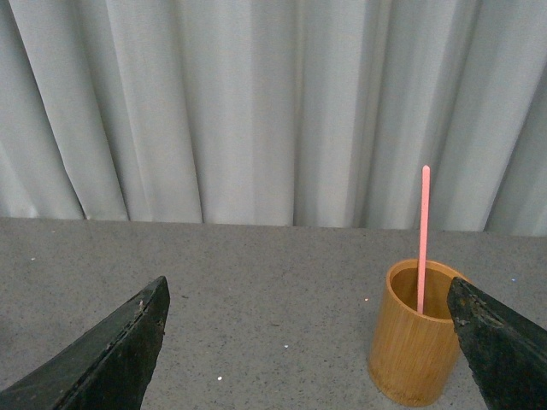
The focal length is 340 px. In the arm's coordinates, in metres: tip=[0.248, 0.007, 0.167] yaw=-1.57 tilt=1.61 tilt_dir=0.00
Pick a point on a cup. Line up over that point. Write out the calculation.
Cup: at (414, 352)
Going straight down, the gripper lands: below the picture
Error right in the picture ≈ 0.113 m
Error up in the picture ≈ 0.132 m
Picture right, in the arm's axes = (cos(yaw), sin(yaw)) = (cos(-1.57), sin(-1.57)) = (0.001, -1.000)
Picture up, in the arm's axes = (-sin(yaw), cos(yaw)) = (1.000, 0.001)
Move = error right · picture right + error up · picture up = 0.113 · (0.001, -1.000) + 0.132 · (1.000, 0.001) = (0.132, -0.113) m
New position = tip + move = (0.248, 0.007) + (0.132, -0.113) = (0.380, -0.106) m
Distance to move = √(0.132² + (-0.113)²) = 0.174 m
Already lined up (within 0.02 m)? 0.174 ≥ 0.02, so no
